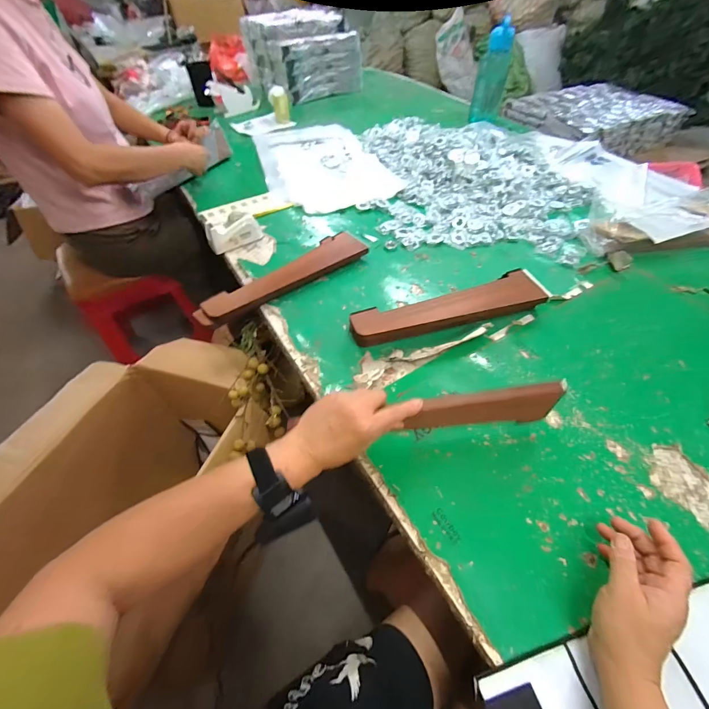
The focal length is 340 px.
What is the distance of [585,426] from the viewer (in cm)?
49.5

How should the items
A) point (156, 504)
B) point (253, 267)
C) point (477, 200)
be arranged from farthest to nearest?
point (477, 200), point (253, 267), point (156, 504)

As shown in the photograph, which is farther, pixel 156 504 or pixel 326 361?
pixel 326 361

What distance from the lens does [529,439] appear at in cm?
48.1

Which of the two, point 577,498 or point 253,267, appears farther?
point 253,267

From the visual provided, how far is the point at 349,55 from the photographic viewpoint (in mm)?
1406

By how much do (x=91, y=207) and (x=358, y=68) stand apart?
124.3 centimetres

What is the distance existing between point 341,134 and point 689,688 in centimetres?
135.1

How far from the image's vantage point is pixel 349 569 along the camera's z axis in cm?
92.7

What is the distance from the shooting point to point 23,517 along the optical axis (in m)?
0.569

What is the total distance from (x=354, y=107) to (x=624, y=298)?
1.336 meters

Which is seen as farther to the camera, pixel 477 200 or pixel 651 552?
pixel 477 200

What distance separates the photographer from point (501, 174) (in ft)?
2.921

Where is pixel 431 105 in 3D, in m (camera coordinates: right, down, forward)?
(0.322, -1.040, 1.404)

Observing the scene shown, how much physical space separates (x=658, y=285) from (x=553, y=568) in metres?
0.628

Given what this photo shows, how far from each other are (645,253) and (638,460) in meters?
0.565

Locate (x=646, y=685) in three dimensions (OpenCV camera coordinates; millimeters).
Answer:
(250, 283, 285)

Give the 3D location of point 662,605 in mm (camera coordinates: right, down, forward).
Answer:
(279, 227, 303)

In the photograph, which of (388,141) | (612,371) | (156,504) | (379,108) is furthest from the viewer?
(379,108)

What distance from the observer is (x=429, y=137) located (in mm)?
1057

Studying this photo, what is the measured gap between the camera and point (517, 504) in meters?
0.429

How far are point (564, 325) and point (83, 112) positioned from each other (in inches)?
44.03

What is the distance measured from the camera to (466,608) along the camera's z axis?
1.196 feet
